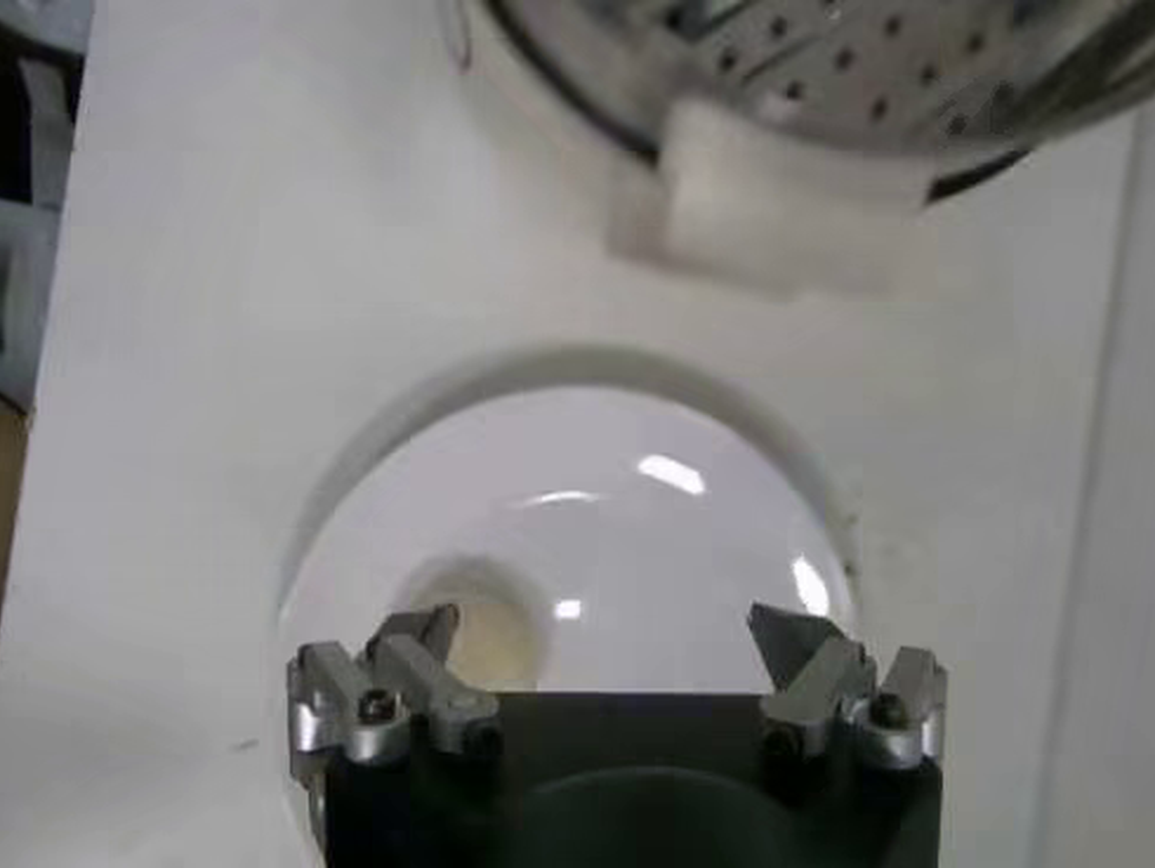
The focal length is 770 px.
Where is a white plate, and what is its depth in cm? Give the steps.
Location: (585, 491)
Edge pixels: (317, 538), (828, 538)
Size in pixels = 828 − 317 = 511 px
Physical size ≈ 26.1 cm
Depth = focal length × physical size ÷ size in pixels = 770 × 26.1 ÷ 511 = 39.3 cm
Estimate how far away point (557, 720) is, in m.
0.16
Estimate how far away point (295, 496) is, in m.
0.39
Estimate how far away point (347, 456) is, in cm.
39.7
